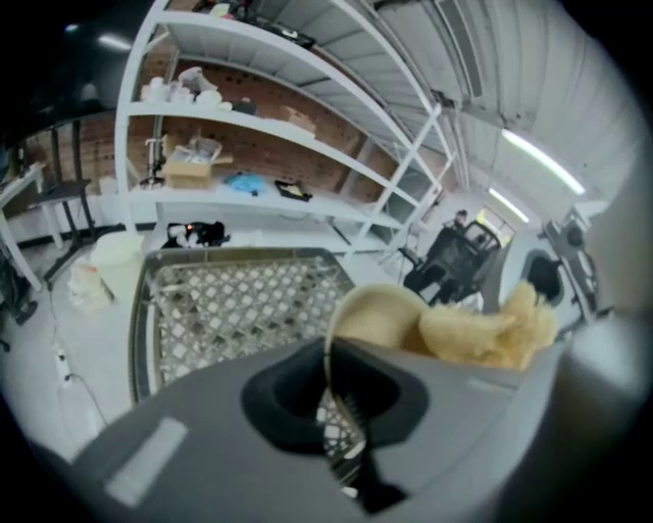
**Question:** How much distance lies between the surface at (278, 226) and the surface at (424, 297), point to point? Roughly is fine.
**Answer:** 1.4m.

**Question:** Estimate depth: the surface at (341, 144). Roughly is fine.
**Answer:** 1.3m.

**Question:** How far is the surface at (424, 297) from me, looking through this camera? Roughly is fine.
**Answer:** 1.0m.

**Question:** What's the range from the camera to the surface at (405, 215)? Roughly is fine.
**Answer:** 2.0m.

